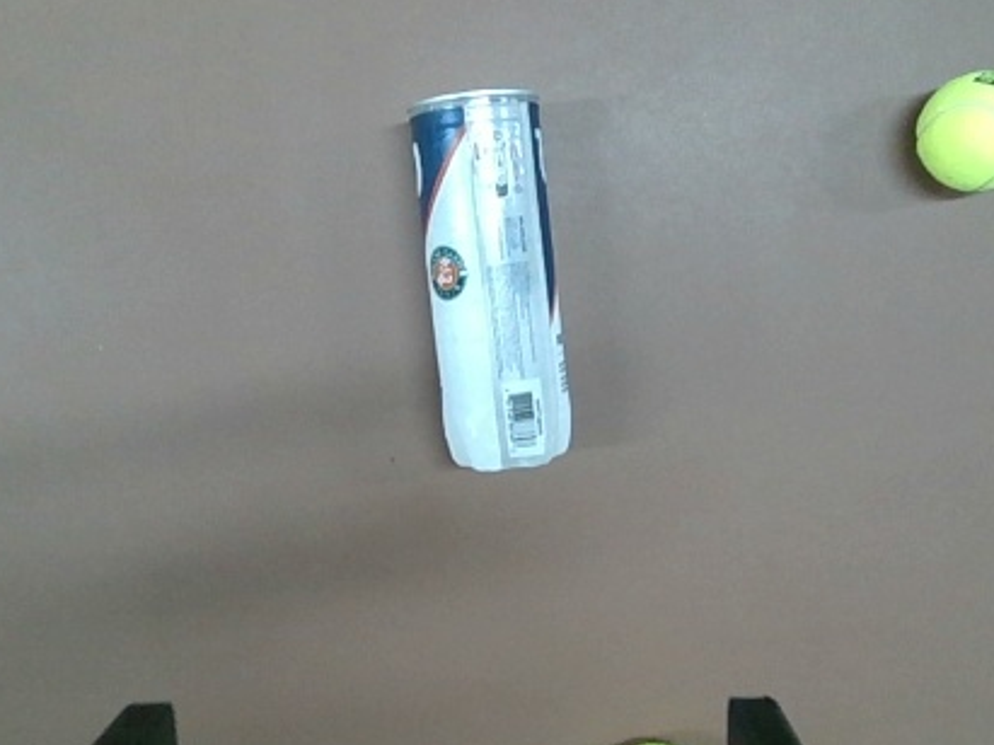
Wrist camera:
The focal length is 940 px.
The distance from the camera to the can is 498 millimeters.
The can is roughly 70 millimeters across.
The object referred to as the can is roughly 205 millimeters long.
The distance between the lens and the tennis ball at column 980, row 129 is 505 millimeters.
